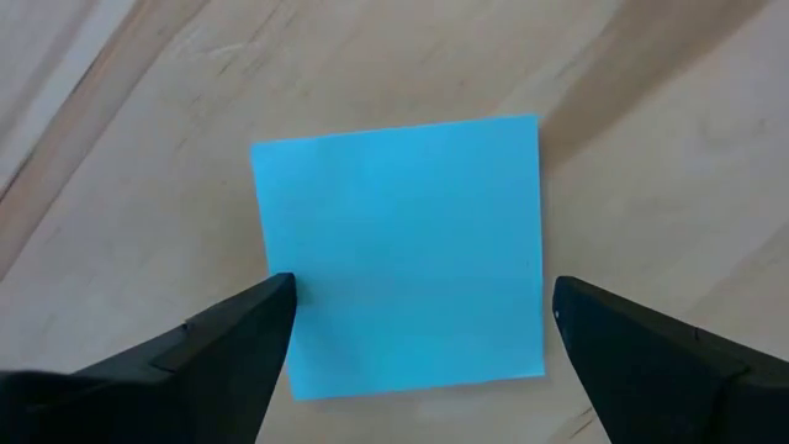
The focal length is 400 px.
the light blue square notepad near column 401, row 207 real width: 7.7 centimeters.
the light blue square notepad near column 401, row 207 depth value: 11.0 centimeters.
